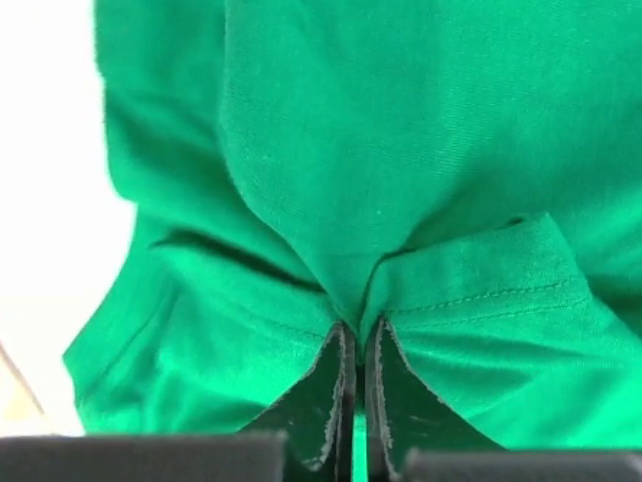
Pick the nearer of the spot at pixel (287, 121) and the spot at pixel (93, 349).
spot at pixel (287, 121)
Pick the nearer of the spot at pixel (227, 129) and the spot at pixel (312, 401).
spot at pixel (312, 401)
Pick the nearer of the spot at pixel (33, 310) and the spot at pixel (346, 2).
spot at pixel (346, 2)
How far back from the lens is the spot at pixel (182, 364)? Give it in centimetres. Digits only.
20
